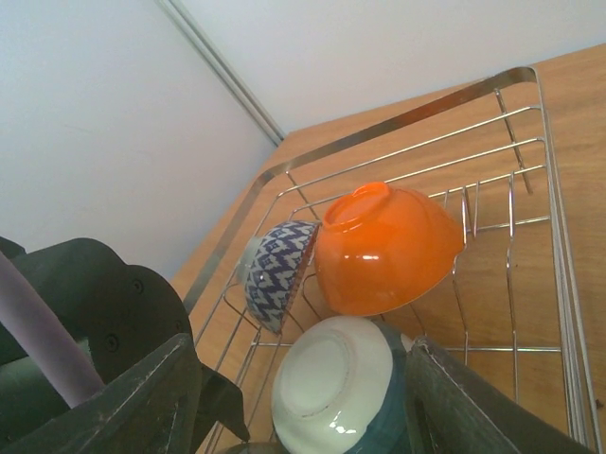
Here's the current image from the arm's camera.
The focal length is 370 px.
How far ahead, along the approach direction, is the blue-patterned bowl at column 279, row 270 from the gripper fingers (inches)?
Around 7.3 inches to go.
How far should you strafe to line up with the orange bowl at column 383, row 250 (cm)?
That's 5.2 centimetres to the right.
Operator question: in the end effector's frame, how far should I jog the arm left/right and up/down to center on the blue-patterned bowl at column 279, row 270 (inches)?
The gripper should go 0.8 inches to the left and 3.7 inches down.
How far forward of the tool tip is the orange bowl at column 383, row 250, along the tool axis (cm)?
The orange bowl at column 383, row 250 is 14.1 centimetres ahead.
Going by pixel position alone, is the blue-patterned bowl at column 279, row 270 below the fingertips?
No.
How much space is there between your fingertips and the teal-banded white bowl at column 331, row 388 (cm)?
The gap is 13.2 centimetres.
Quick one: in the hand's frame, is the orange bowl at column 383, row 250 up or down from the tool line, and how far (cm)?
The up/down move of the end effector in its own frame that lines it up with the orange bowl at column 383, row 250 is 4.9 centimetres down.
